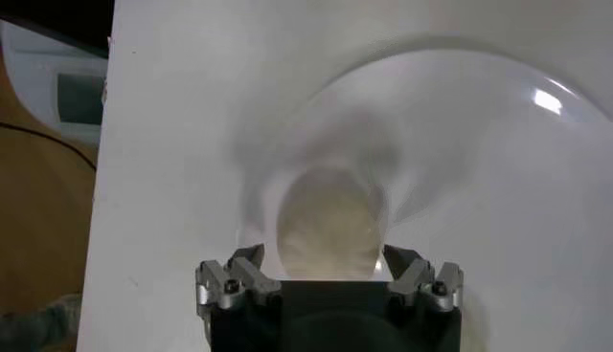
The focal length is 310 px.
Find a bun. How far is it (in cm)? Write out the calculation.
Position in the image: (330, 229)
Edges: (276, 223), (386, 223)
Size in pixels = 386 − 276 = 110 px
Real size ≈ 9.0 cm
Depth = focal length × real size / size in pixels = 310 × 9.0 / 110 = 25.4 cm
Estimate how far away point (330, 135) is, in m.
0.25
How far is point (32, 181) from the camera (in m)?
1.07
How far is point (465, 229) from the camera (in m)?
0.25
